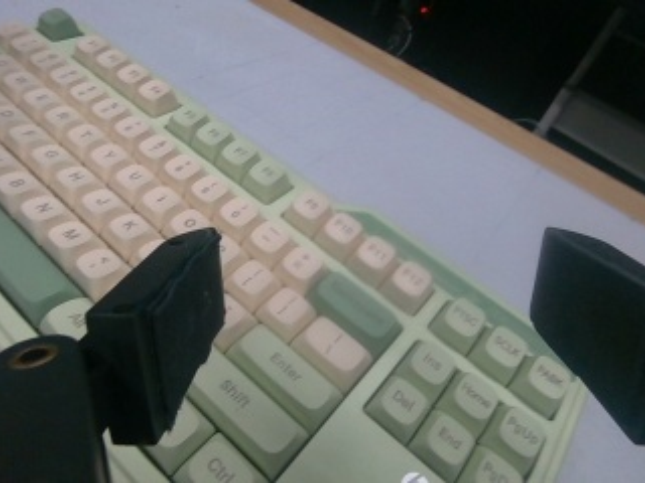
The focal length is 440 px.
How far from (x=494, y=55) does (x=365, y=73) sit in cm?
129.5

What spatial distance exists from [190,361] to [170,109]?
0.638 feet

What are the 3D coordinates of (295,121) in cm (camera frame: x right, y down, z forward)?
(-1.9, -8.7, 31.9)

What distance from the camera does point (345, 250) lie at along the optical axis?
0.631 feet

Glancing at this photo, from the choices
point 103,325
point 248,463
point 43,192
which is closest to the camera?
point 103,325

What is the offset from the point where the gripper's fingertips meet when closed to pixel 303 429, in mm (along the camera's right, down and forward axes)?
(-21, 56, 33)

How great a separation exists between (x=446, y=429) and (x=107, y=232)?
0.491 ft

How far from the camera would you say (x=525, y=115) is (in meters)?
1.482

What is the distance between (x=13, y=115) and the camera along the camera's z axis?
213 mm

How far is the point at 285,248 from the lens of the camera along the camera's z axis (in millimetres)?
187

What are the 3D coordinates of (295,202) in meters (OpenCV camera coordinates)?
(-0.012, -0.018, 0.204)

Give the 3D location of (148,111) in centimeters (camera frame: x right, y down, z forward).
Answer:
(-9.2, -6.9, 23.7)

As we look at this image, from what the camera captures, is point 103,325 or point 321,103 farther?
point 321,103

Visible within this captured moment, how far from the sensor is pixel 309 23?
0.453m

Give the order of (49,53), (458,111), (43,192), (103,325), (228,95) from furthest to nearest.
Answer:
(458,111) > (228,95) > (49,53) > (43,192) > (103,325)

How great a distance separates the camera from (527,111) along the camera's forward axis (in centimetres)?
147.3

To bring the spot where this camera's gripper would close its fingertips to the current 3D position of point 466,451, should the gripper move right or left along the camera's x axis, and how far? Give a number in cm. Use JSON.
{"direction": "right", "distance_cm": 3.4}

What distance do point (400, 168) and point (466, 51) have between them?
144.5cm

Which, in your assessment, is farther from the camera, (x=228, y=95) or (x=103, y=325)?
(x=228, y=95)

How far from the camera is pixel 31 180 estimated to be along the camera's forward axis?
190 millimetres

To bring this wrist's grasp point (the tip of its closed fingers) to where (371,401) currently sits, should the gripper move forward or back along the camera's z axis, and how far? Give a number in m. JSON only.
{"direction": "forward", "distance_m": 0.045}

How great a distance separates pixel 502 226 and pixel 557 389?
0.146 m

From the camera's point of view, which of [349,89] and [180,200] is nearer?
[180,200]

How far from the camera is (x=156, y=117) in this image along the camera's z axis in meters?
0.238

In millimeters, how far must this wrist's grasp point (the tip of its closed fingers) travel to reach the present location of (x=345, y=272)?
78

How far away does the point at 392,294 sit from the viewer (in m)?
0.183

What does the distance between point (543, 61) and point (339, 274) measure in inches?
59.43
